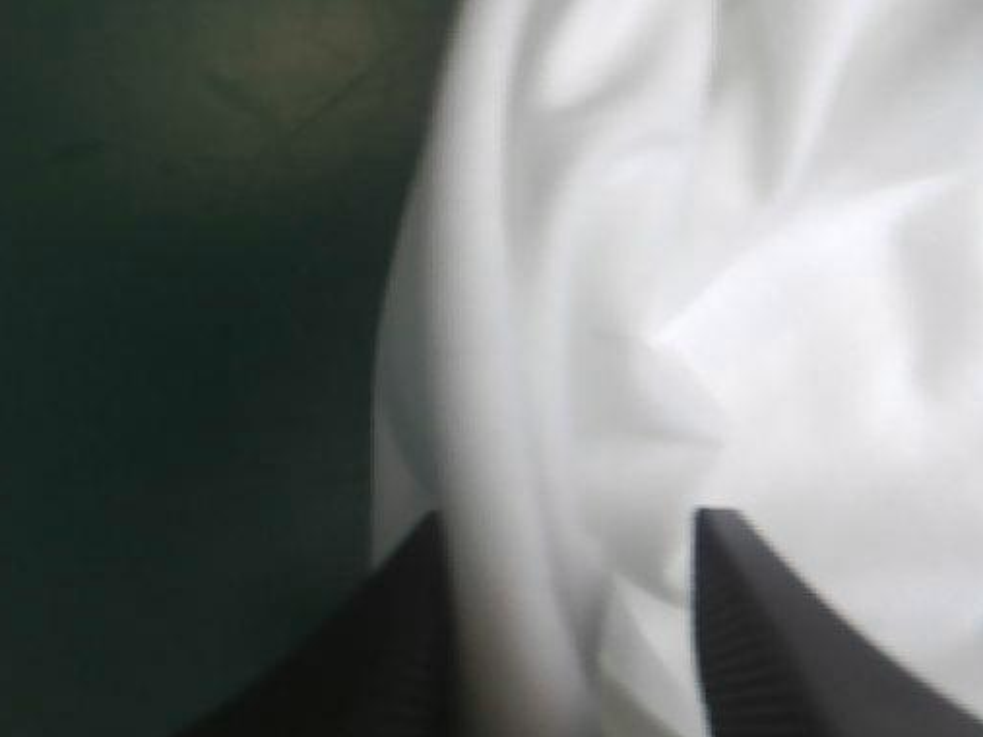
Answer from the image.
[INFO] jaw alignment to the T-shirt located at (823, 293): 2 in to the right / 1 in up
